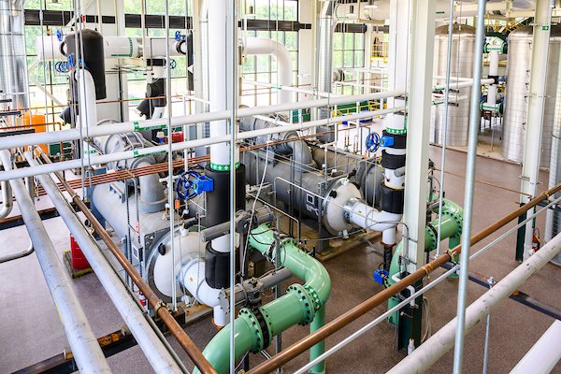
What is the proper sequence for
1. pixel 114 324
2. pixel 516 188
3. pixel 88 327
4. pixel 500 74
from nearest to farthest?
pixel 88 327 → pixel 114 324 → pixel 516 188 → pixel 500 74

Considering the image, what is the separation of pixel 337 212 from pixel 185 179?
315 centimetres

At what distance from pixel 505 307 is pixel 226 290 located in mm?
3393

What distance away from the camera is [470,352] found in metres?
4.68

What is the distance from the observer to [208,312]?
5.38 meters

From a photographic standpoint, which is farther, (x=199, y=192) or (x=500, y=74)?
(x=500, y=74)

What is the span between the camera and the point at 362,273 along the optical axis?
623cm

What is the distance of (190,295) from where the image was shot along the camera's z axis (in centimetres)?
498

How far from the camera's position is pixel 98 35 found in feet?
15.2

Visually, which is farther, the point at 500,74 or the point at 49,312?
the point at 500,74

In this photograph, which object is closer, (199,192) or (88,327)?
(88,327)

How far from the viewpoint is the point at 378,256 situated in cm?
672

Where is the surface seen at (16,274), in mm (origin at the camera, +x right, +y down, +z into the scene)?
(-3217, 1065, 6137)

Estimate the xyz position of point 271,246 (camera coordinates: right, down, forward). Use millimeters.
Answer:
(-78, 518, 4398)

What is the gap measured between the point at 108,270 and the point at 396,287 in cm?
105

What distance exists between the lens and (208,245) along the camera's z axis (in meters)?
3.80

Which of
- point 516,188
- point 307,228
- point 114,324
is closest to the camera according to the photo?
point 114,324

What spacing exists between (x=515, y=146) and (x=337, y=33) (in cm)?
720

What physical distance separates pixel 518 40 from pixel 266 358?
26.8 ft

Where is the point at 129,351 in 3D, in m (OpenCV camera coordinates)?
(-1.41, 1.54, 4.72)

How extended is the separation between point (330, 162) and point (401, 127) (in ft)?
8.33

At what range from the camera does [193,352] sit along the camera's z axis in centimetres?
162

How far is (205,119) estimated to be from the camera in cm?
321
